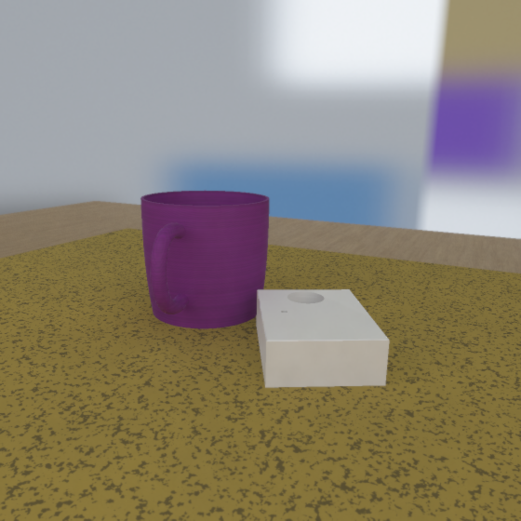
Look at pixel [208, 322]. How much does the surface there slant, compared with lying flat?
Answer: 82 degrees.
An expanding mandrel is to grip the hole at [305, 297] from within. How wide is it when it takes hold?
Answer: 1.0 inches.
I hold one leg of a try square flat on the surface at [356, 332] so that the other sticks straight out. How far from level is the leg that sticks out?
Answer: 90 degrees.
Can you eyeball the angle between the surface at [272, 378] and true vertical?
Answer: 0 degrees.
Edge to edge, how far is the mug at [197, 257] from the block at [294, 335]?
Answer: 0.3 inches.
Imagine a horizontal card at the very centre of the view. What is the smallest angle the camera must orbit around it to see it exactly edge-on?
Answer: 14 degrees.
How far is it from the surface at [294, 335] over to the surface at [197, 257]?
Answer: 3.8 inches.
